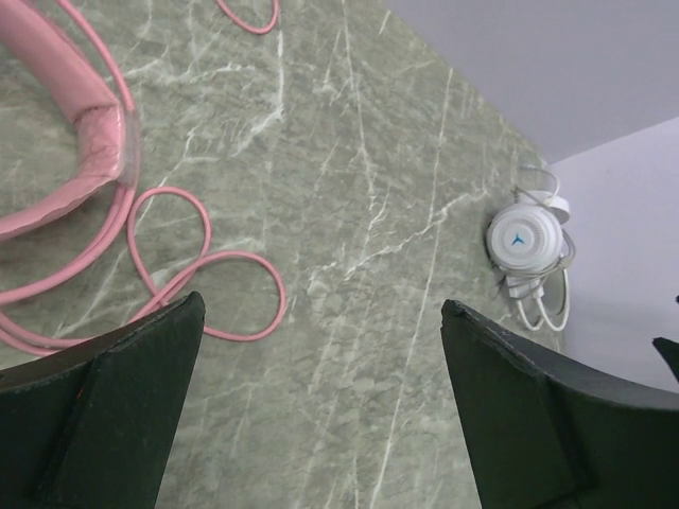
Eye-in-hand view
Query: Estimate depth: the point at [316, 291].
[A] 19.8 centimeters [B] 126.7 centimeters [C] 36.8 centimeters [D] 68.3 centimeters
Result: C
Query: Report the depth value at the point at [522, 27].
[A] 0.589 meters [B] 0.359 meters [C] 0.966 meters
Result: A
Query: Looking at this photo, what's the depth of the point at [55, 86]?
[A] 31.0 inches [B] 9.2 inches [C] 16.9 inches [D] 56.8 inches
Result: B
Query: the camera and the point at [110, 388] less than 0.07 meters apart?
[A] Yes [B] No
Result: B
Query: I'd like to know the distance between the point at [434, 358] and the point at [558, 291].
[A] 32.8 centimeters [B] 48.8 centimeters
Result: A
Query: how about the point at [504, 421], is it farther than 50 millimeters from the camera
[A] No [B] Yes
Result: B
